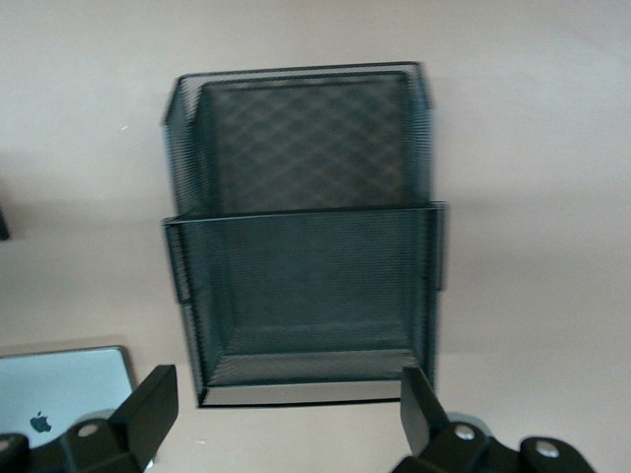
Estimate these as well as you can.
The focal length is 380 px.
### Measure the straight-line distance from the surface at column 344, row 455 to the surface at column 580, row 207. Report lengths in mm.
495 millimetres

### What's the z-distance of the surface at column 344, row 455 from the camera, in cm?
59.5 centimetres

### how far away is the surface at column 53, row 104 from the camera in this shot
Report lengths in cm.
46.1 centimetres

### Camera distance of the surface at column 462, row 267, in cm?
51.0 centimetres

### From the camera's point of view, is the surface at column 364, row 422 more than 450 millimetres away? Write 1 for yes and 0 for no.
1

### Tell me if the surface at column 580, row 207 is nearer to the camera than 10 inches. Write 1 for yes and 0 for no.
0

